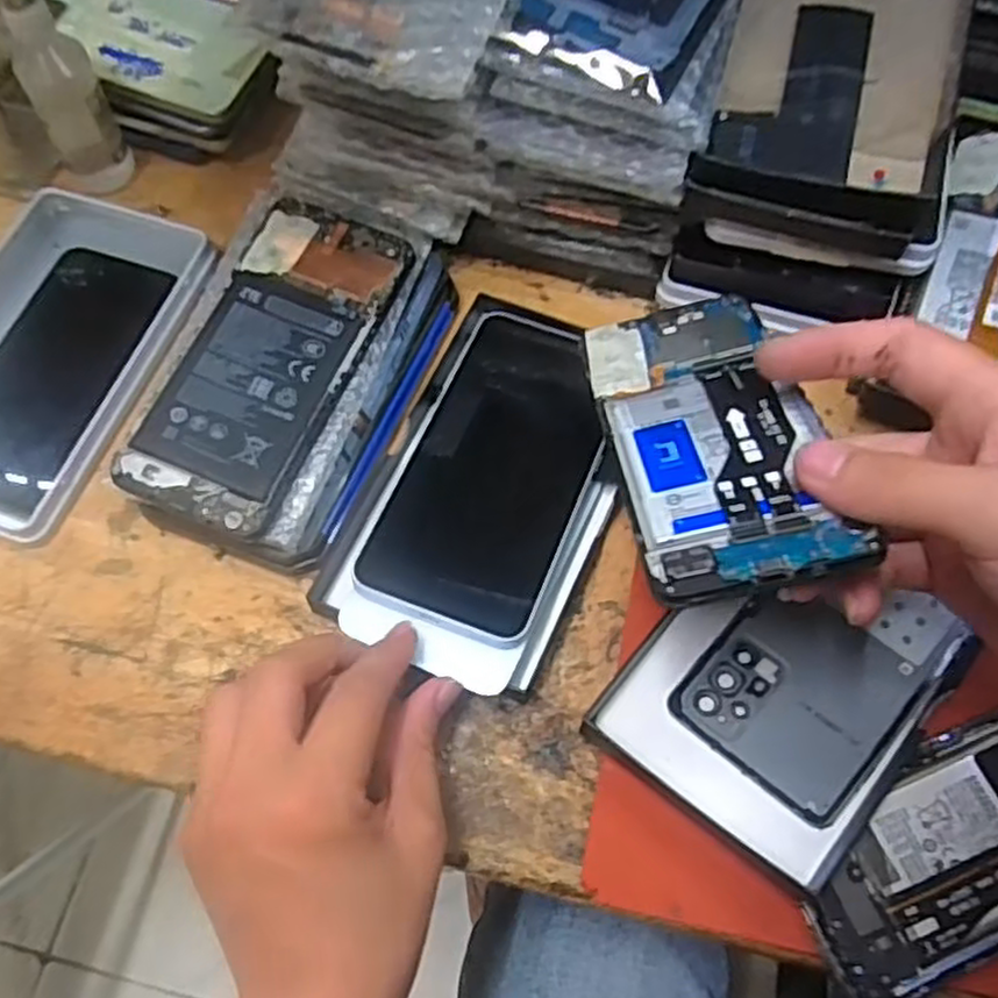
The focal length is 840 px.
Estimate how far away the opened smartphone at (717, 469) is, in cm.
31.3
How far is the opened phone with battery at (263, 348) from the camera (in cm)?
38.0
